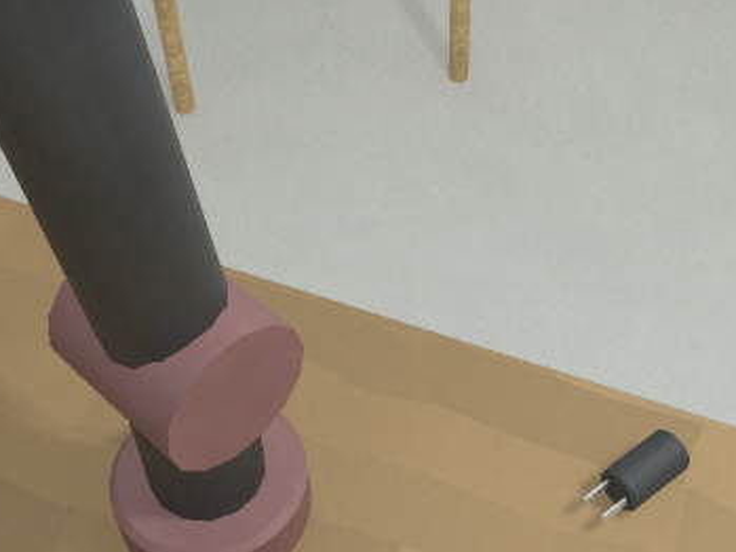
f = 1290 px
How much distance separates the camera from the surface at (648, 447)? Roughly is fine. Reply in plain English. The surface at (648, 447) has a depth from the camera of 0.64 m.
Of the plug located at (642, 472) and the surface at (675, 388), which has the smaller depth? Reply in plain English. Comparing the plug located at (642, 472) and the surface at (675, 388), the smaller distance from the camera belongs to the plug located at (642, 472).
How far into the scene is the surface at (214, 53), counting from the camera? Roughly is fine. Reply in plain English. From the viewpoint of this photo, the surface at (214, 53) is 1.85 m away.
